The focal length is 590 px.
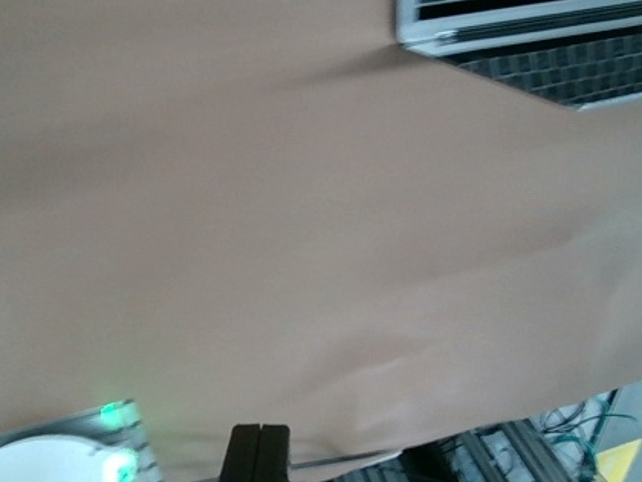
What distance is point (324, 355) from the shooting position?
653mm

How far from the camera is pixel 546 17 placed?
490mm

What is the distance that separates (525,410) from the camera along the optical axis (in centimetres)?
86.4

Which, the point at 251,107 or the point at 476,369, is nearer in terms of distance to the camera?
the point at 251,107

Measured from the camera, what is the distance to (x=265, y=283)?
0.566m

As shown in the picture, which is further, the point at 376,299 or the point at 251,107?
the point at 376,299

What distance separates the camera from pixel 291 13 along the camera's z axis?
0.425 meters

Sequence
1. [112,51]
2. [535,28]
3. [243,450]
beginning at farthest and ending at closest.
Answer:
[535,28] → [112,51] → [243,450]

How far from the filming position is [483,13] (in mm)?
469

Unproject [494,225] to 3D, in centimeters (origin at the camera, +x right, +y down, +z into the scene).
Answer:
(17.9, -1.6, 62.0)

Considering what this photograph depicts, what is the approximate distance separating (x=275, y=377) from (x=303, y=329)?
0.235 ft

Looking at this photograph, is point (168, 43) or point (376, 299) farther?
point (376, 299)

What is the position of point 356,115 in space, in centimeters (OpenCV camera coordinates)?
(2.9, -10.4, 49.2)

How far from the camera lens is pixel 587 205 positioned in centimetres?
64.9

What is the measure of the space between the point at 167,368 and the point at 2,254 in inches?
7.91

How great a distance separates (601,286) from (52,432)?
0.653 m

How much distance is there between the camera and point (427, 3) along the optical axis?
0.448m

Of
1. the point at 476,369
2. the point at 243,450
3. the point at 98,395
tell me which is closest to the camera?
the point at 243,450

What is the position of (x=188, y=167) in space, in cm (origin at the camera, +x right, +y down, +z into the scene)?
(-10.6, -5.9, 46.9)

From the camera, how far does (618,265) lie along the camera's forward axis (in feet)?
2.398

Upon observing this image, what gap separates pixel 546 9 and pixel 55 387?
1.812 ft

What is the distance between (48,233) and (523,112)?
42.6 centimetres

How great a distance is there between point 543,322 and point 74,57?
61.3 centimetres
